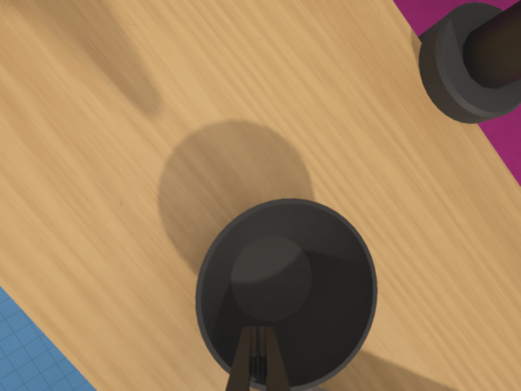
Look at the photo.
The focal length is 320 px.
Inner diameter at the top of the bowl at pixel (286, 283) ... 9.5cm
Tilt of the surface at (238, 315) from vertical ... 37°
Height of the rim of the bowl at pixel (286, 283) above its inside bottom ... 4.0cm
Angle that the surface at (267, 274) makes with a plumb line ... 90°
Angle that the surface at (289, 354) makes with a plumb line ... 28°
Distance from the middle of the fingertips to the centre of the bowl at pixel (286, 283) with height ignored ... 2.9cm
